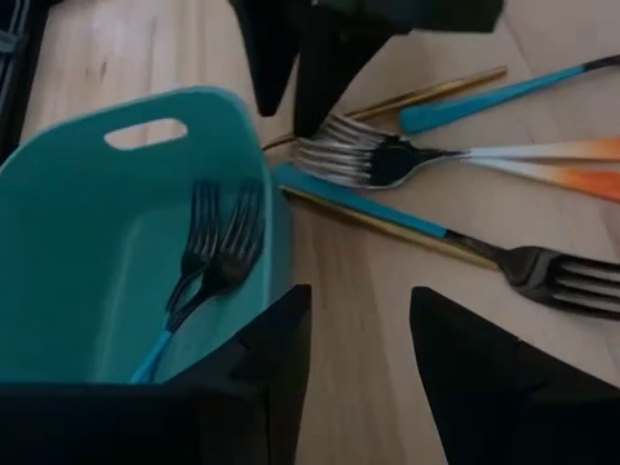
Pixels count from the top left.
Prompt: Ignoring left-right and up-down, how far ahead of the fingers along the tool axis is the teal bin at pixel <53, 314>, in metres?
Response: 0.094

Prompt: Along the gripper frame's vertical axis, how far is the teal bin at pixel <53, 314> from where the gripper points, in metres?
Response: 0.058 down

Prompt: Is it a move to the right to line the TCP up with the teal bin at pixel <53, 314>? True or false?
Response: False

